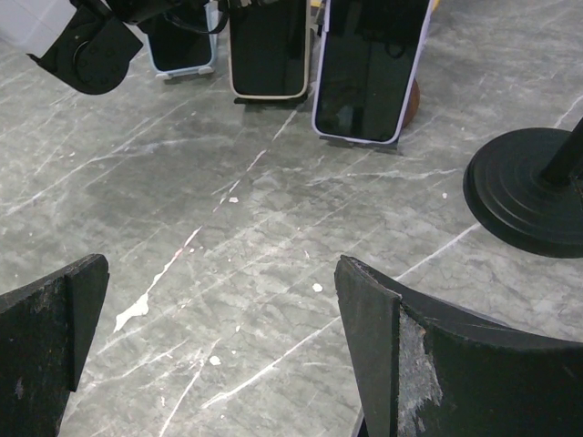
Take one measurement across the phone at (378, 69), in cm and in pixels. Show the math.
Real size ≈ 7.5 cm
Edges: (320, 61), (415, 74)
Size in pixels = √((415 - 320)² + (74 - 61)²) = 96 px
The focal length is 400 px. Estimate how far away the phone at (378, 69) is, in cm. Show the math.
Distance from the camera = focal length × real size / size in pixels = 400 × 7.5 / 96 = 31.2 cm
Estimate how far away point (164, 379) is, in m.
0.294
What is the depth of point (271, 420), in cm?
26.5
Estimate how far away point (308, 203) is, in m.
0.346
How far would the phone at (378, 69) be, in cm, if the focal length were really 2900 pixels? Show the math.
Distance from the camera = focal length × real size / size in pixels = 2900 × 7.5 / 96 = 226.6 cm
